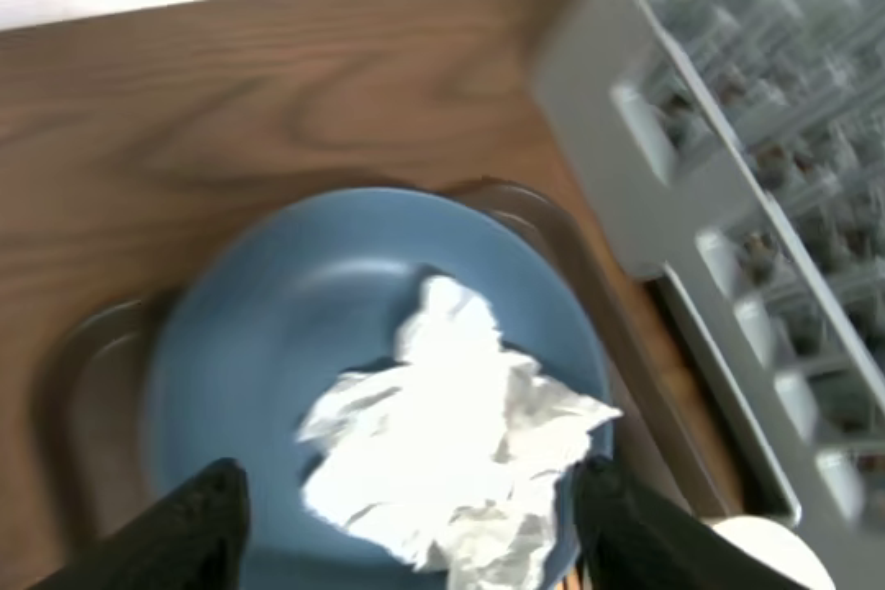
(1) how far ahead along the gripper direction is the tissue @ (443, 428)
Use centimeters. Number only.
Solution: 12.4
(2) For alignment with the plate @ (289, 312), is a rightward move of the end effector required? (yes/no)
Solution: No
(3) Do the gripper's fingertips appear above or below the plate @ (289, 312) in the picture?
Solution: Below
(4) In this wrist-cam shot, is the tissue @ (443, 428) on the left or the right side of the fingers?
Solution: right
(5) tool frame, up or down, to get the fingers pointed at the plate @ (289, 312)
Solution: down
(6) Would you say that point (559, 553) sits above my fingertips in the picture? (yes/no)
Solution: No
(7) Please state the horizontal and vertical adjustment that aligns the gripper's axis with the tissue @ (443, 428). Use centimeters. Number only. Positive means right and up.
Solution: [1.7, -9.2]
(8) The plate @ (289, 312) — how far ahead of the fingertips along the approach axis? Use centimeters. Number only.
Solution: 16.6
